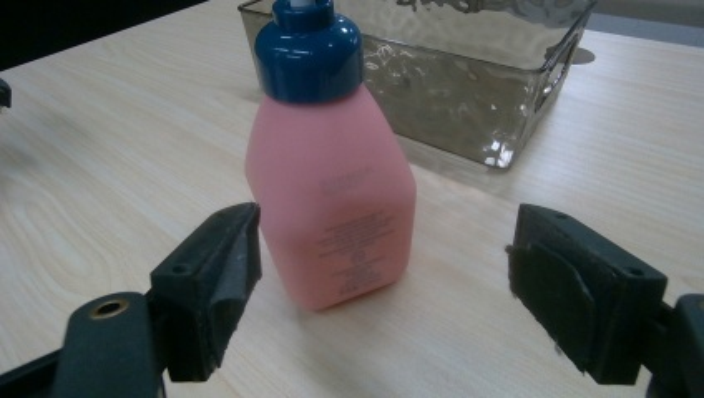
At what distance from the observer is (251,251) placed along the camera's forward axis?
91 millimetres

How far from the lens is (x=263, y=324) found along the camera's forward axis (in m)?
0.190

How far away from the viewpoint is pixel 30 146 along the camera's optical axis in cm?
31.6

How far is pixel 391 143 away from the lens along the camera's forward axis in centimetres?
14.4

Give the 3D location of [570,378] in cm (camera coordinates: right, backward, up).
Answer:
(10.0, -16.4, -8.3)

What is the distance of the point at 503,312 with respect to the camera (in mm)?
188

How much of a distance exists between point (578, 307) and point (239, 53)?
451 millimetres

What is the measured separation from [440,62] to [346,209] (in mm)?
142

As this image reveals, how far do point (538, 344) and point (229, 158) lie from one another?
0.806 ft

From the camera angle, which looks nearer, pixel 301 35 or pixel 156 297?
pixel 156 297

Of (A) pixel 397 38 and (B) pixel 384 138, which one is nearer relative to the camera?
(B) pixel 384 138

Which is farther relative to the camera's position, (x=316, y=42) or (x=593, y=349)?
(x=316, y=42)

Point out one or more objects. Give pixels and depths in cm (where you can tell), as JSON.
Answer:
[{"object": "pink pump bottle", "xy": [332, 189], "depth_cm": 13.6}, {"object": "clear bin", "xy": [465, 75]}]

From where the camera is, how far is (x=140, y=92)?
14.92 inches

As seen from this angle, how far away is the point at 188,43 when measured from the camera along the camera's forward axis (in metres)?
0.466

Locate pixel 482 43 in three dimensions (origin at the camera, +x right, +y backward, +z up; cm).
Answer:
(13.0, -35.7, 15.4)

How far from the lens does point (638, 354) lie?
68mm

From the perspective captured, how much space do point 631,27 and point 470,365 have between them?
1738mm
